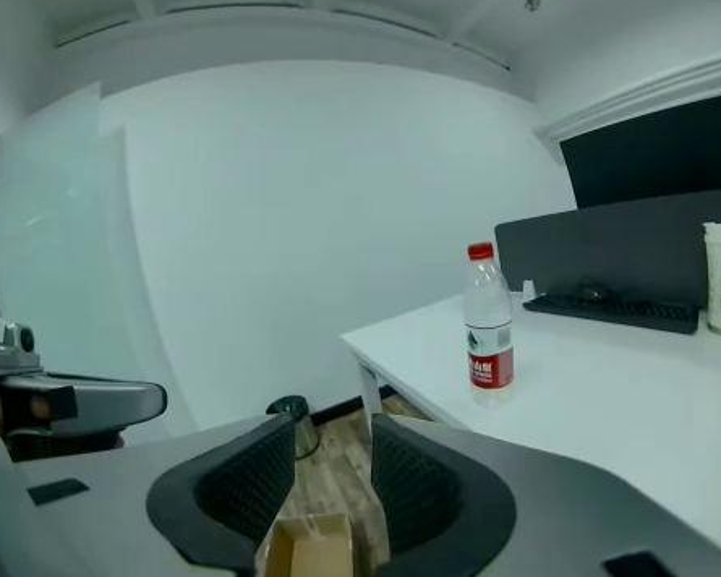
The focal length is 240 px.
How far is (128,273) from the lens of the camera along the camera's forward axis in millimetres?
958

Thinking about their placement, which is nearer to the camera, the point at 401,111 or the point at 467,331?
the point at 467,331

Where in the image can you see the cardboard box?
[310,559]

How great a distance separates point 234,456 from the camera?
0.062m

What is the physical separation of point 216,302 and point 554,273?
1510mm

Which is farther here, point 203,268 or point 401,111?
point 401,111

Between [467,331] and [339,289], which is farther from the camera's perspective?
[339,289]

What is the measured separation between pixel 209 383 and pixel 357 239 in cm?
125.8

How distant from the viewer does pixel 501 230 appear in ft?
2.633

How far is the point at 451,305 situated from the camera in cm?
88.6

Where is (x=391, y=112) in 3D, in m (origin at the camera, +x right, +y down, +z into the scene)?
(0.251, -1.334, 1.642)

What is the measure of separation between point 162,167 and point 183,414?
57.57 inches

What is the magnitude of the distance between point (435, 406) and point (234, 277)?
1250 mm

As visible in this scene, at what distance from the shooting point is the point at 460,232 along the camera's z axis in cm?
187.5

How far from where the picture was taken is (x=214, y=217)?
121.8cm

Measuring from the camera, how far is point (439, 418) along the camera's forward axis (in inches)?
14.54

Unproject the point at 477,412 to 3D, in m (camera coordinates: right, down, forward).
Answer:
(0.172, 0.179, 0.319)

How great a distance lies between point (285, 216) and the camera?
1.375 m
